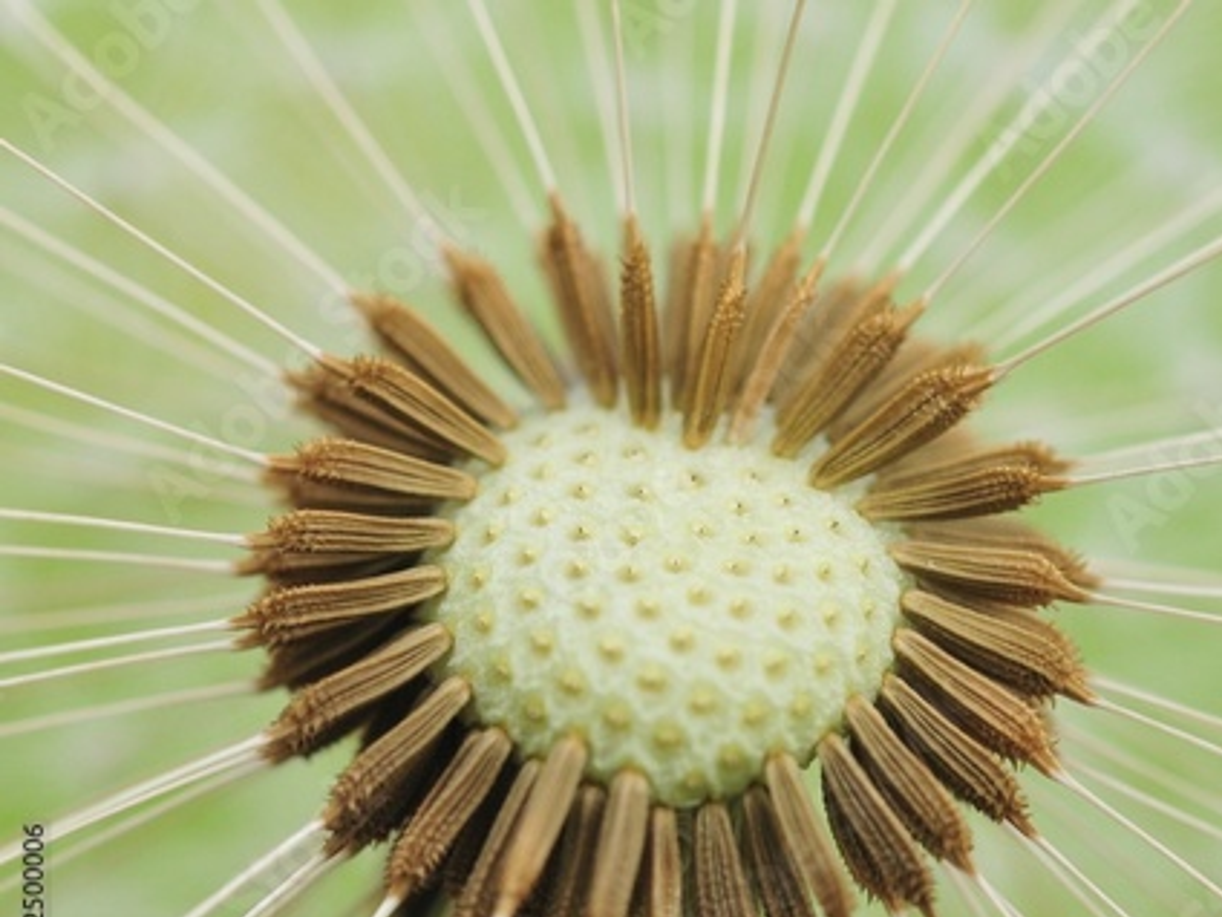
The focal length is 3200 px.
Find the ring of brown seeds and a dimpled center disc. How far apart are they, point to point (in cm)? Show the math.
Ring of brown seeds: pixel (675, 601), depth ≈ 5.2 cm
Dimpled center disc: pixel (667, 604), depth ≈ 5.2 cm
Offset across the image ≈ 0.0 cm
Depth offset = 5.2 - 5.2 = 0.0 cm
Total distance = sqrt(offset across the image^2 + depth offset^2) = sqrt(0.0^2 + 0.0^2) = 0.0 cm
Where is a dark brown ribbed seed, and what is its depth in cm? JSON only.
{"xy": [641, 330], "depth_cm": 5.6}
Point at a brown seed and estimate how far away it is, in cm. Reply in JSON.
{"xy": [969, 485], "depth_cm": 5.6}
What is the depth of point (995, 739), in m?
0.05
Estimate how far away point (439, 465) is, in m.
0.06
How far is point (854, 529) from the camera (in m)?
0.06
